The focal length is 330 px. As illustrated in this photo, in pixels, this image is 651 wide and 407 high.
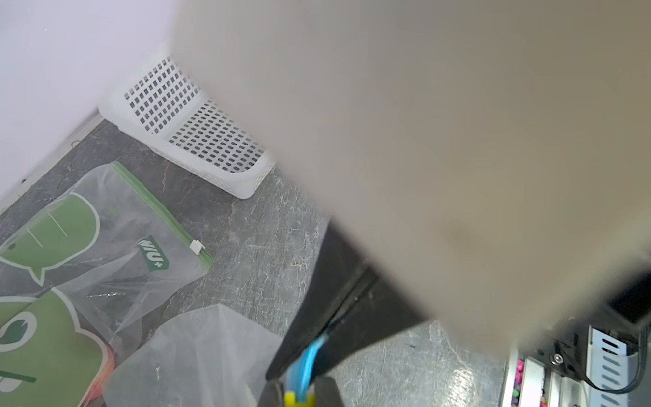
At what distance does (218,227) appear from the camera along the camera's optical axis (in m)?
0.471

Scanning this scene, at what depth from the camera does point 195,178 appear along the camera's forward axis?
1.669 feet

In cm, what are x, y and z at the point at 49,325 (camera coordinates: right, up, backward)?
(-28.6, -11.8, -31.1)

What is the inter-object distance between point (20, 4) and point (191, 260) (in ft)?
1.383

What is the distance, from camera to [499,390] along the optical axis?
403 millimetres

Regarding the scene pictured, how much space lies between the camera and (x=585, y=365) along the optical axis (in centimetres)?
42.3

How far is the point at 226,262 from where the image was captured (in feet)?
1.461

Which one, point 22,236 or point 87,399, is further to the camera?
point 22,236

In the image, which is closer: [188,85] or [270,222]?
[270,222]

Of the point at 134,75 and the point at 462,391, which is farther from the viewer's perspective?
the point at 134,75

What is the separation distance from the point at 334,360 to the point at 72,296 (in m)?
0.373

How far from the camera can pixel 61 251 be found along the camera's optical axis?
0.348 meters

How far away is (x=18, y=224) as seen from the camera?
0.442m

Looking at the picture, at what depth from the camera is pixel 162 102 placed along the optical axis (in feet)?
1.738

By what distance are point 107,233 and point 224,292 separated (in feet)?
0.520

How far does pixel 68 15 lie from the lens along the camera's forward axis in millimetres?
476

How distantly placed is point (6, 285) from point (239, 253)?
259mm

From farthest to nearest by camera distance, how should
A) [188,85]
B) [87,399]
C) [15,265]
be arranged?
1. [188,85]
2. [15,265]
3. [87,399]

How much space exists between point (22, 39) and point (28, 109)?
95 mm

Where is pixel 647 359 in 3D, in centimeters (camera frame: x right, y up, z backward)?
(38.7, -17.8, -44.1)

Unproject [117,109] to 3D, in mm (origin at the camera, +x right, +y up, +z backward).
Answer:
(-296, 124, -443)

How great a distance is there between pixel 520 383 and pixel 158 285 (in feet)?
1.414

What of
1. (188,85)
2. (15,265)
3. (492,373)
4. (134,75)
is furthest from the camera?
(188,85)
